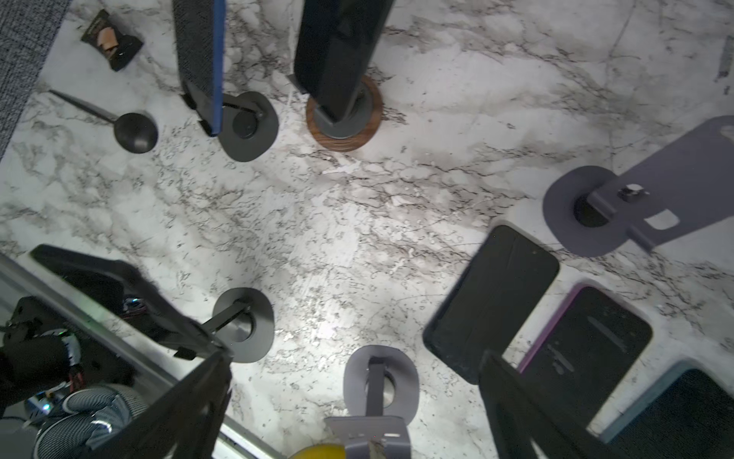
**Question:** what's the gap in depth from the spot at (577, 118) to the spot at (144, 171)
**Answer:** That's about 7.8 cm.

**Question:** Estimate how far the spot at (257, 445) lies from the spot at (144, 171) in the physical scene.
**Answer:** About 35.6 cm apart.

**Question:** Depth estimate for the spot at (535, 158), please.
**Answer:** 27.8 cm.

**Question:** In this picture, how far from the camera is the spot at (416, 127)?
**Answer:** Looks like 30.0 cm.

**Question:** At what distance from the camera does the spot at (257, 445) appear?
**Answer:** I'd say 29.8 cm.

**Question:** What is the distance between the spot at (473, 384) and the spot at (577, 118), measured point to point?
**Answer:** Estimated: 28.4 cm.

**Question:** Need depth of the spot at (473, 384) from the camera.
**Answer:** Somewhere near 26.4 cm.

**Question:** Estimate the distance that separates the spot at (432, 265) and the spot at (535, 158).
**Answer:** Roughly 15.5 cm in a straight line.

